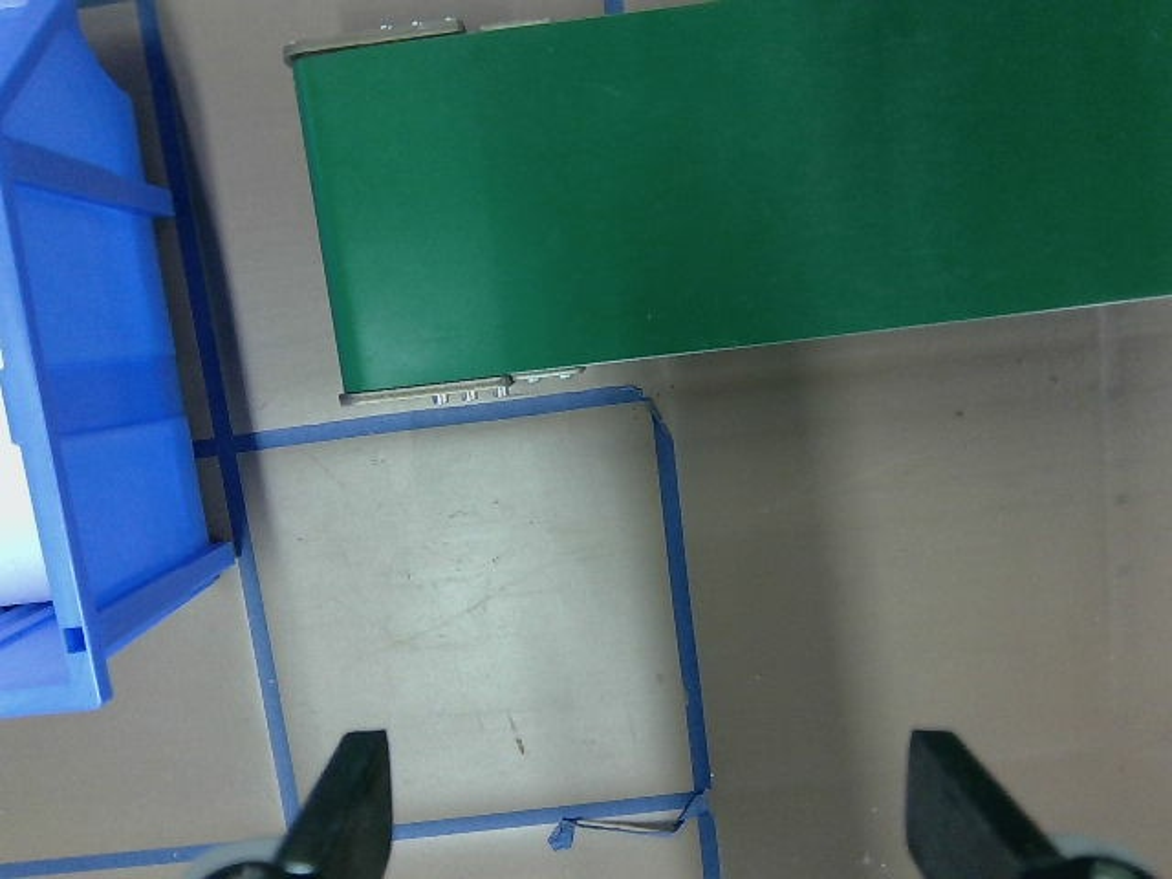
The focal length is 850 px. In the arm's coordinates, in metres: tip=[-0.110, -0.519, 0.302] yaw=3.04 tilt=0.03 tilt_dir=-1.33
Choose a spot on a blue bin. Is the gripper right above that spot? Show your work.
Blue bin: at (107, 548)
Spot straight below the gripper: (622, 497)
Gap right in the image ≈ -0.227 m
Gap up in the image ≈ -0.002 m
Image right, in the arm's axes = (cos(yaw), sin(yaw)) = (cos(3.04), sin(3.04)) = (-0.995, 0.101)
Image up, in the arm's axes = (-sin(yaw), cos(yaw)) = (-0.101, -0.995)
Move = gap right * image right + gap up * image up = -0.227 * (-0.995, 0.101) + (-0.002) * (-0.101, -0.995) = (0.226, -0.021) m
Goal = tip + move = (-0.110, -0.519) + (0.226, -0.021) = (0.116, -0.540) m
Distance to move = sqrt(0.226^2 + (-0.021)^2) = 0.227 m
Lined up (within 0.02 m)? 0.227 >= 0.02, so no
